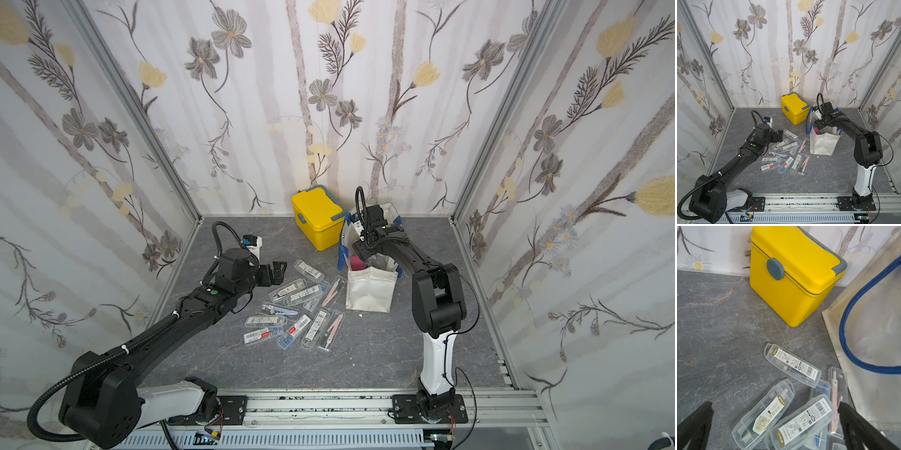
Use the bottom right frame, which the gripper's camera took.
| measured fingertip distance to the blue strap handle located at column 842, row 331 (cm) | 24.4 |
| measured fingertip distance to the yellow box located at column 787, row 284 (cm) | 24.5 |
